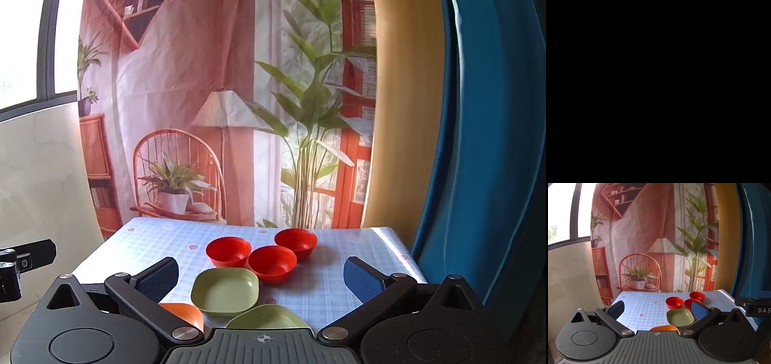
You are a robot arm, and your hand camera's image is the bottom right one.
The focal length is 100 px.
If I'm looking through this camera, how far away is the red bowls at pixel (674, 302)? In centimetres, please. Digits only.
65.9

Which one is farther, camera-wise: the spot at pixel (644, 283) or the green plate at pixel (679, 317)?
spot at pixel (644, 283)

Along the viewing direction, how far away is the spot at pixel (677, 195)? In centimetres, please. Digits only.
61.5

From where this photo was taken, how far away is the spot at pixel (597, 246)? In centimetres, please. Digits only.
84.0

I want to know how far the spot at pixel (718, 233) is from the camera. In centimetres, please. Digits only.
67.9

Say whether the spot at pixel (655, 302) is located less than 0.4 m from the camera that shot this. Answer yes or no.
No

